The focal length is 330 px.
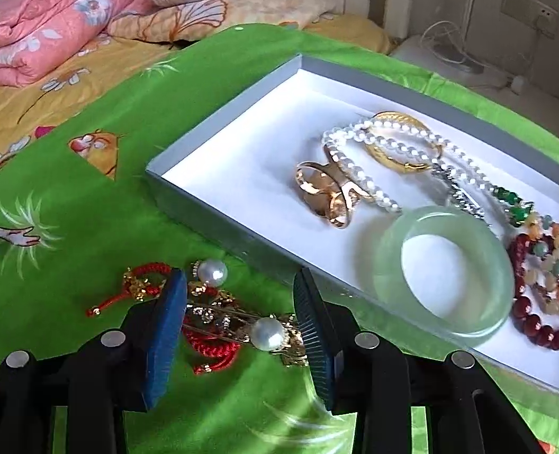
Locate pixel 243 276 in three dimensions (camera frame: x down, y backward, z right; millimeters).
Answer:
(24, -156, -17)

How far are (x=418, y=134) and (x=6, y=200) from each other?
0.303 metres

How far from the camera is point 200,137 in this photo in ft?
0.597

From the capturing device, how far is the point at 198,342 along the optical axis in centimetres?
13.3

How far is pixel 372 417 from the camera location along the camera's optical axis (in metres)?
0.055

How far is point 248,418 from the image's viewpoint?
0.116 m

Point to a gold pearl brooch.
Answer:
[264,332]

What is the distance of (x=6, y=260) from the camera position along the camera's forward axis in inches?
5.92

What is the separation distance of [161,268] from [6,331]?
3.97 inches

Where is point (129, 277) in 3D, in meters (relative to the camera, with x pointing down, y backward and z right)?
(0.026, -0.147, -0.073)

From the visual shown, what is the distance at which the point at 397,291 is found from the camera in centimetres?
13.2

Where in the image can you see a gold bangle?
(395, 162)

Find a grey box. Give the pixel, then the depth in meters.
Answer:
(205, 219), 0.149 meters

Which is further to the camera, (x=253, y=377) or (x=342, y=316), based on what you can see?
(x=253, y=377)

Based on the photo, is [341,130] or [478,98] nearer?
[341,130]

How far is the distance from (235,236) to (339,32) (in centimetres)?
77.4

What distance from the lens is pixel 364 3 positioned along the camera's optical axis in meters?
0.779

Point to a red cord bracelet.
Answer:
(143,285)

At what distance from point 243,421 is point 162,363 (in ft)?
0.186

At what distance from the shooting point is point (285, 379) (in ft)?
0.417

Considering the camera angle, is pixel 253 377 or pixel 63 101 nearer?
pixel 253 377

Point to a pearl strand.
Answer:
[361,134]

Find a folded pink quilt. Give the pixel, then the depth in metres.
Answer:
(25, 24), 0.539 metres
